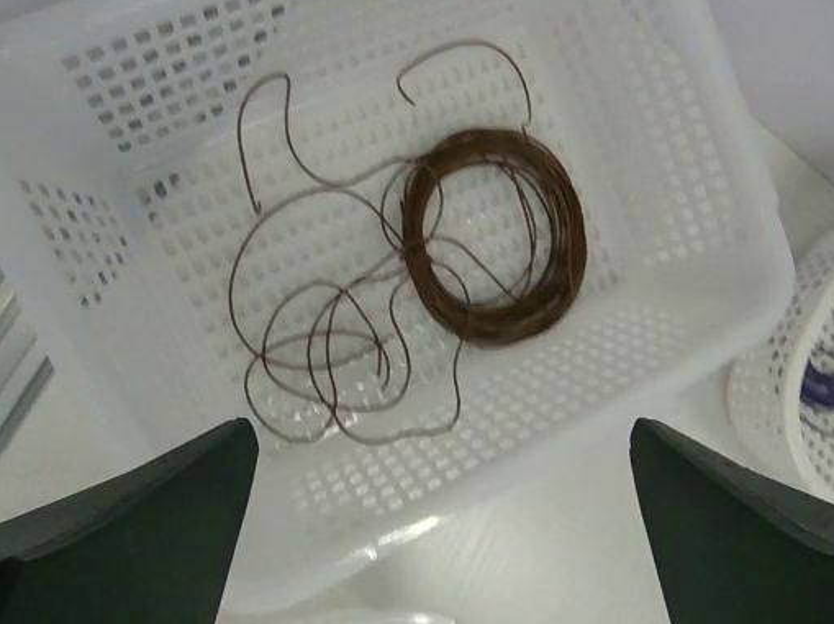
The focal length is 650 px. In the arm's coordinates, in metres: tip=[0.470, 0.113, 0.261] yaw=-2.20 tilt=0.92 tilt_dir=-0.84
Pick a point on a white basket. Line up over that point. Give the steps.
White basket: pixel (18, 104)
Where the gripper would land: (336, 389)
Error right in the image ≈ -0.140 m
Error up in the image ≈ 0.123 m
Image right, in the arm's axes = (cos(yaw), sin(yaw)) = (cos(-2.20), sin(-2.20)) = (-0.589, -0.808)
Image up, in the arm's axes = (-sin(yaw), cos(yaw)) = (0.808, -0.589)
Move = error right * image right + error up * image up = -0.140 * (-0.589, -0.808) + 0.123 * (0.808, -0.589) = (0.182, 0.041) m
New position = tip + move = (0.470, 0.113) + (0.182, 0.041) = (0.652, 0.154) m
Length of the move = sqrt(0.182^2 + 0.041^2) = 0.187 m
Already lined up (within 0.02 m)? 0.187 >= 0.02, so no
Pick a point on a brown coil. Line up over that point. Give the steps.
Brown coil: pixel (494, 235)
Where the gripper would land: (336, 389)
Error right in the image ≈ 0.098 m
Error up in the image ≈ 0.097 m
Image right, in the arm's axes = (cos(yaw), sin(yaw)) = (cos(-2.20), sin(-2.20)) = (-0.589, -0.808)
Image up, in the arm's axes = (-sin(yaw), cos(yaw)) = (0.808, -0.589)
Move = error right * image right + error up * image up = 0.098 * (-0.589, -0.808) + 0.097 * (0.808, -0.589) = (0.021, -0.136) m
New position = tip + move = (0.470, 0.113) + (0.021, -0.136) = (0.491, -0.023) m
Length of the move = sqrt(0.021^2 + (-0.136)^2) = 0.138 m
Already lined up (within 0.02 m)? 0.138 >= 0.02, so no
